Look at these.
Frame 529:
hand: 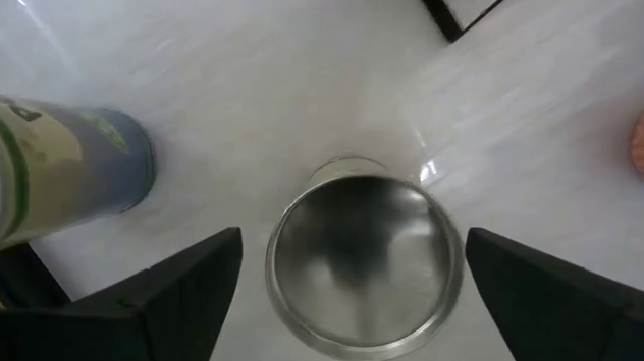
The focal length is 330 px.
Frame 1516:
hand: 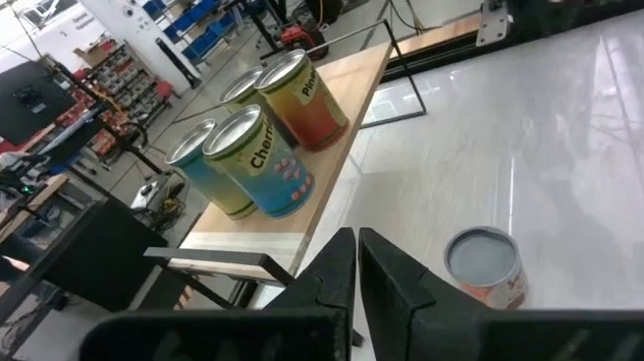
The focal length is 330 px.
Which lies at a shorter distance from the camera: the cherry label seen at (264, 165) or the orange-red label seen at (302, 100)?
cherry label
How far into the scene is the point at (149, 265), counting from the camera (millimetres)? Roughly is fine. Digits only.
2522
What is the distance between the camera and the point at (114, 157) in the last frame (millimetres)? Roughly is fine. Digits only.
4341
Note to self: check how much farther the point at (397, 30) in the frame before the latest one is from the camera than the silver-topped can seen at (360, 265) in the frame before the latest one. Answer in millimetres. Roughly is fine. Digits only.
82
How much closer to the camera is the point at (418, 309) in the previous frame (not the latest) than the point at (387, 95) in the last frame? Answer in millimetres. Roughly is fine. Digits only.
578
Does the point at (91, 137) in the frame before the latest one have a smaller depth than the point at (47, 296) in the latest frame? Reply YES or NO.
YES
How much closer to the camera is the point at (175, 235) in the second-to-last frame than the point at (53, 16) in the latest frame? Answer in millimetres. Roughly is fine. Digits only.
3961
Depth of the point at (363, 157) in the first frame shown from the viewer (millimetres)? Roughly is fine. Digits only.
201
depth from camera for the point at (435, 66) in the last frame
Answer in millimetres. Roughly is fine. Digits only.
664
